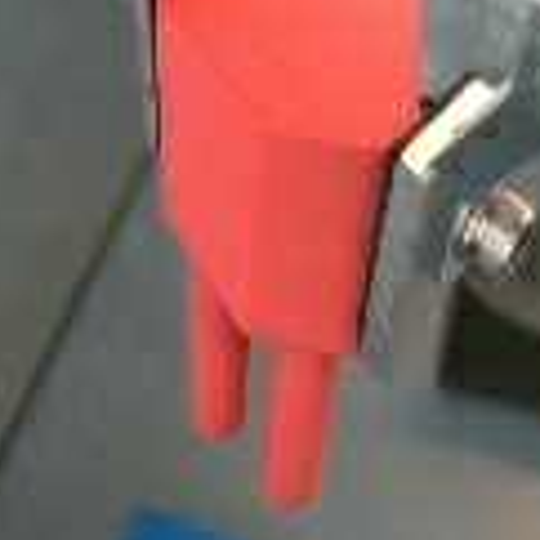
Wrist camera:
How far does the camera sit from point (x=11, y=457)?
422 millimetres
How much greater is the camera distance to point (x=435, y=37) than to point (x=20, y=100)?
124 millimetres
What's the camera's distance to point (x=256, y=426)?
437 millimetres
